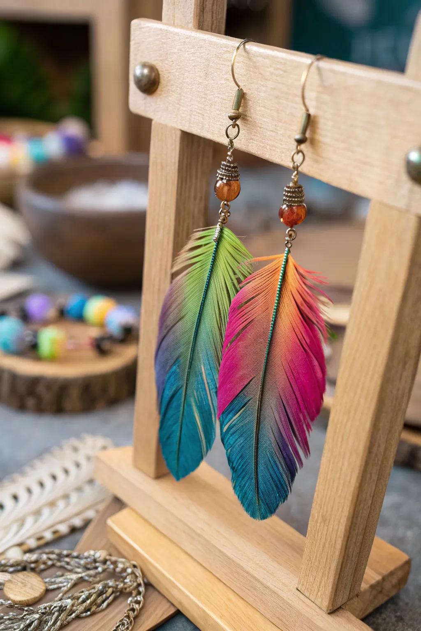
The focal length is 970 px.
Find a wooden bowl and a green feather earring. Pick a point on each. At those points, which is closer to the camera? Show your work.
Wooden bowl: pixel (86, 228), depth ≈ 39.3 cm
Green feather earring: pixel (199, 323), depth ≈ 24.2 cm
Depths: 24.2 < 39.3
Closer: green feather earring
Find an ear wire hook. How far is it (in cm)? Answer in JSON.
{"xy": [305, 80], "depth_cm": 20.3}
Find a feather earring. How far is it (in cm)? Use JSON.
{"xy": [271, 366], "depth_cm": 22.7}
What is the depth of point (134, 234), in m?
0.397
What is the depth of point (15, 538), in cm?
27.2
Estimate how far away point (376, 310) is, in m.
0.204
